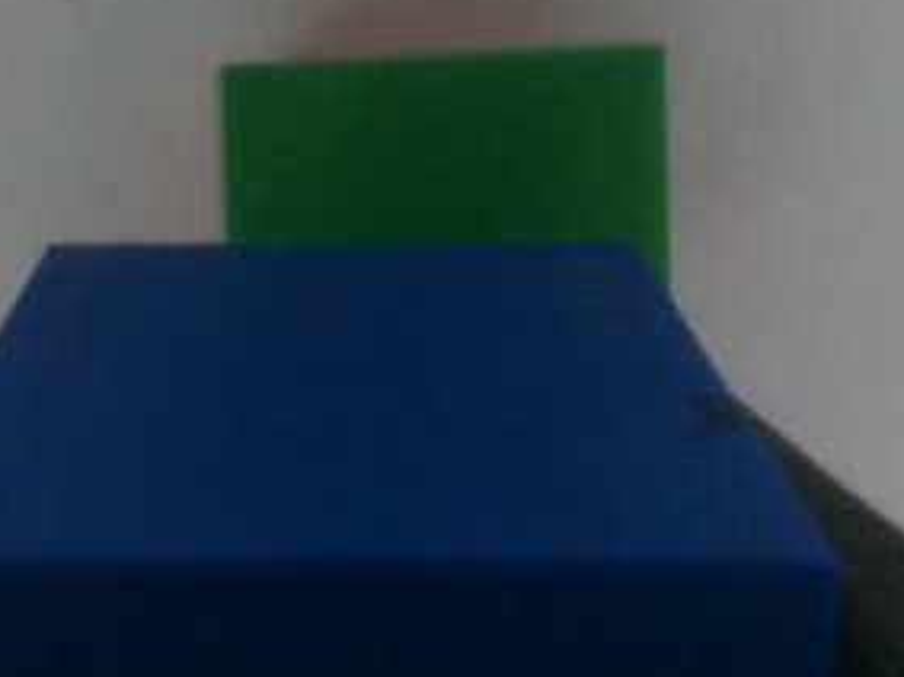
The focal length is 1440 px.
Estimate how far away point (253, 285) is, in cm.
14.8
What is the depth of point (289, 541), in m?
0.097
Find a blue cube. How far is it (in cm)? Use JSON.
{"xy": [359, 474], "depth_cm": 10.7}
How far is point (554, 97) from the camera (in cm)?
16.6
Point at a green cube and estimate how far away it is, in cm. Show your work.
Position in the image: (448, 145)
Edge pixels: (222, 164), (666, 164)
Apparent size = 666 - 222 = 444 px
Physical size ≈ 5.2 cm
Depth = focal length * physical size / apparent size = 1440 * 5.2 / 444 = 16.9 cm
